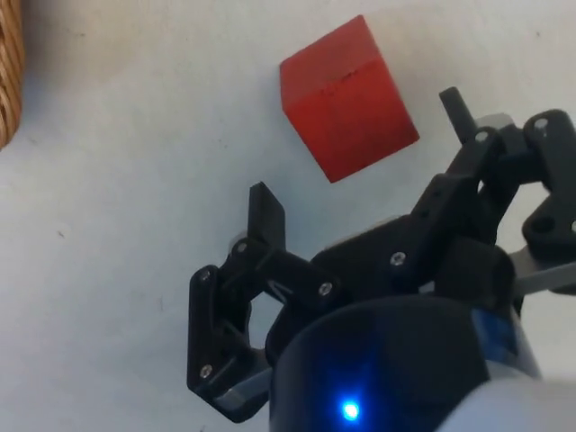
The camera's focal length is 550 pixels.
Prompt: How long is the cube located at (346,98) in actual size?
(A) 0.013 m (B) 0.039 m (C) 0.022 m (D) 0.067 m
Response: D

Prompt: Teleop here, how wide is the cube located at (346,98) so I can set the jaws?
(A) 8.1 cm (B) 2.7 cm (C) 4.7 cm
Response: C

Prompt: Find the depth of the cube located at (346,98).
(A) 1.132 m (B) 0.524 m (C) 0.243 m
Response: C

